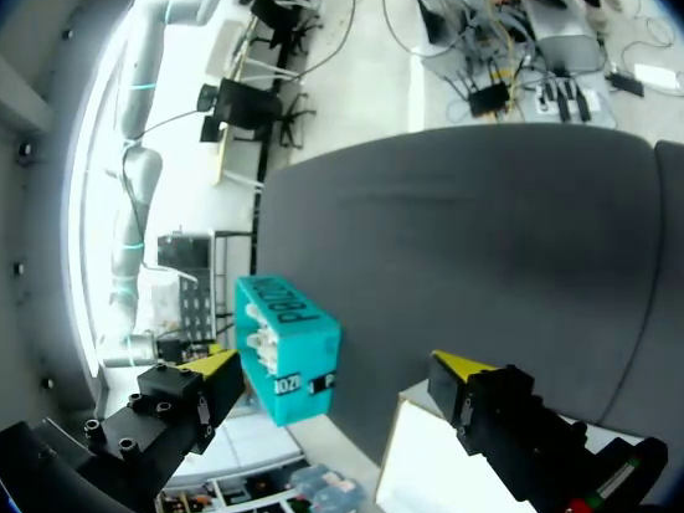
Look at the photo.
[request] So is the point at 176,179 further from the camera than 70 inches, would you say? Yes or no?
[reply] Yes.
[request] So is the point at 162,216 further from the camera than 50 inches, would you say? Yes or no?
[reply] Yes.
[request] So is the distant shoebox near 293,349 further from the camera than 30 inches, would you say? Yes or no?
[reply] No.
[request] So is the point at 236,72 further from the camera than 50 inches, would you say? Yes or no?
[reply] Yes.
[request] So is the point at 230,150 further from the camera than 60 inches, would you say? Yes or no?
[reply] Yes.
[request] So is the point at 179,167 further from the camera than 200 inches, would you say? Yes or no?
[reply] No.
